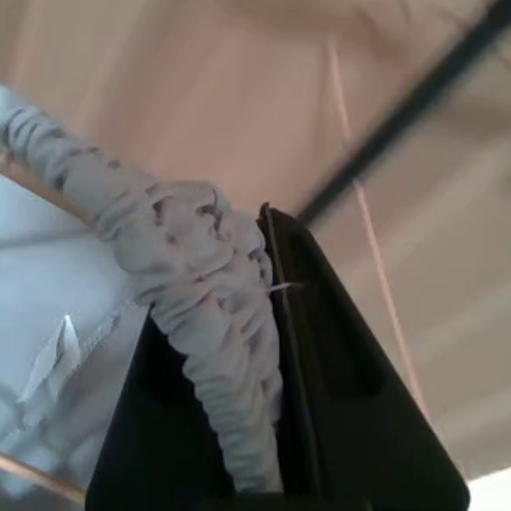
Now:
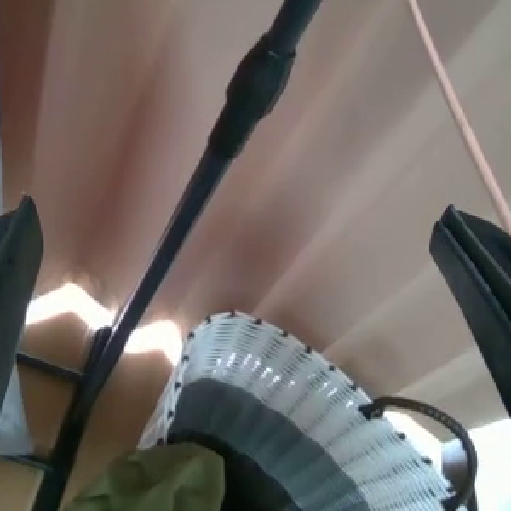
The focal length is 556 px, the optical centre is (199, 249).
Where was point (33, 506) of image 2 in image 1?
out of view
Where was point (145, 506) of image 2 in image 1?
out of view
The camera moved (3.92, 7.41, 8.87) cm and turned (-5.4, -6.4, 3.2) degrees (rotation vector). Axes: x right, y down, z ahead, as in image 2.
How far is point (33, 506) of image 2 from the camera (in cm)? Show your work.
Same point in image 1: out of view, so can't triangulate
Depth by eye: about 90.4 cm
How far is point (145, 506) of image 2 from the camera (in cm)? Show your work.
Same point in image 1: out of view, so can't triangulate
Depth by eye: about 47.3 cm
